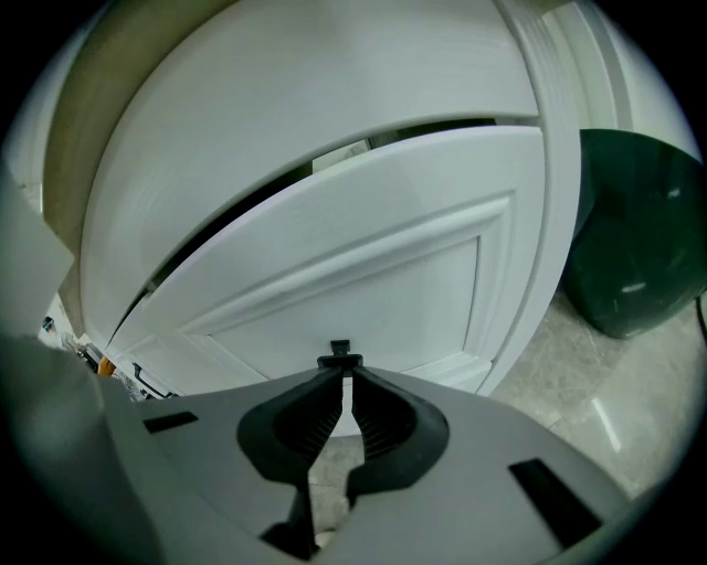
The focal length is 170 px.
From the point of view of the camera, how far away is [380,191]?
0.230ft

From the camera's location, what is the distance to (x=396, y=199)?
7.2 centimetres

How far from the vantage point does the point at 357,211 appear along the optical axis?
7.5cm

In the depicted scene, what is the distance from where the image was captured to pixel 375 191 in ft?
0.230

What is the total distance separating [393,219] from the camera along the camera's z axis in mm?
77

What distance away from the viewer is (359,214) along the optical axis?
2.99 inches
